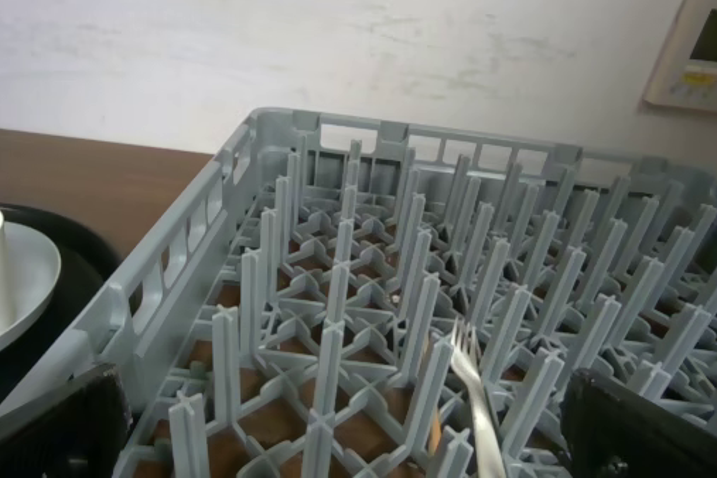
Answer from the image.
How far should the end effector advance along its axis to be level with the fork? I need it in inches. Round it.

7 inches from the fingertips.

sideways offset the plate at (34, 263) vs gripper
I need it in inches. Round it.

Estimate: 10 inches left.

Would you say the fork is left or right of the gripper?

Looks like right.

How far ahead along the tool axis is the plate from the TCP? I need it in inches. Round it.

Around 9 inches forward.

